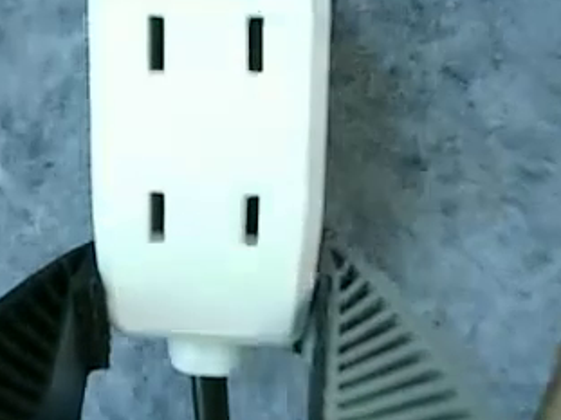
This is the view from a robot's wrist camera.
Q1. Can you tell how far the white outlet socket at column 208, row 146 is from the camera in cm?
A1. Approx. 10.6 centimetres.

Q2. Where along the depth axis is pixel column 311, row 220, counting from the camera in cm?
A2. Approx. 11.0 centimetres.

Q3. Camera distance of pixel column 170, row 318 in cm?
A3. Approx. 11.5 centimetres.

Q4. What's the camera's distance to pixel column 444, row 379 in cm?
A4. Approx. 9.9 centimetres.

Q5. How far is the white outlet socket at column 208, row 146 from pixel column 74, row 62 in cm?
A5. Approx. 2.6 centimetres.

Q6. Distance of pixel column 82, row 289 from the lens in cm?
A6. Approx. 11.2 centimetres.

Q7. Estimate the distance from the camera to pixel column 136, row 246. Answer in cm.
A7. Approx. 11.2 centimetres.

